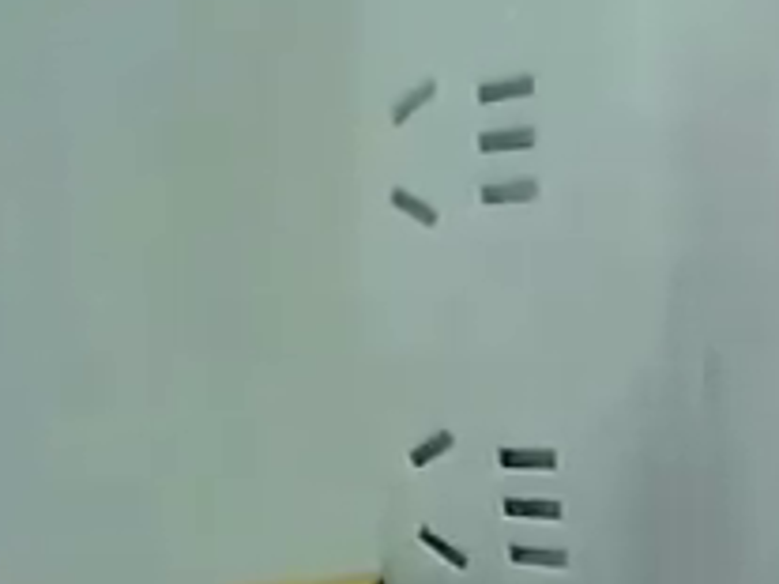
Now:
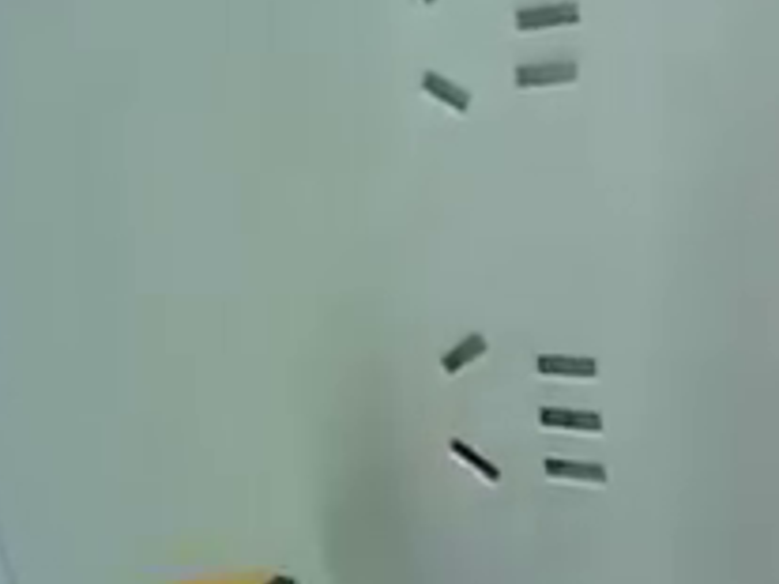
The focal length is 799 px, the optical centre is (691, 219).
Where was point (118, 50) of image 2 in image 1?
[135, 127]
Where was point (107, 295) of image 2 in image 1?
[93, 362]
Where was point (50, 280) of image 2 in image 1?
[36, 332]
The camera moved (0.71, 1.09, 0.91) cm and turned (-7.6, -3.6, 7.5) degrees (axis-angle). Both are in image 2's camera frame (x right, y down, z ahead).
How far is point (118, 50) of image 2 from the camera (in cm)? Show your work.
In image 1: (135, 127)
Lens distortion: too large to triangulate
Depth by eye ≈ 11.8 cm
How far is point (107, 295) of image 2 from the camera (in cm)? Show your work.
In image 1: (93, 362)
Lens distortion: too large to triangulate
Depth by eye ≈ 12.1 cm
